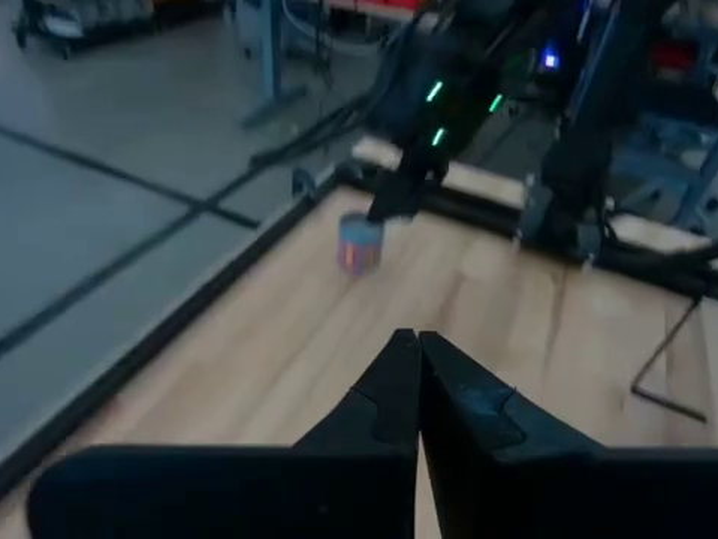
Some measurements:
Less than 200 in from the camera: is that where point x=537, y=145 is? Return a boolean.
true
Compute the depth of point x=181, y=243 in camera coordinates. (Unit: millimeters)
2073 mm
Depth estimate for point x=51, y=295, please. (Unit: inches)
70.4 in
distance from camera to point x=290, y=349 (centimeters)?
55.9 cm
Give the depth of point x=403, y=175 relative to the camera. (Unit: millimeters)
466 mm
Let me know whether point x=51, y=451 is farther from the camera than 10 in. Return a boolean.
true
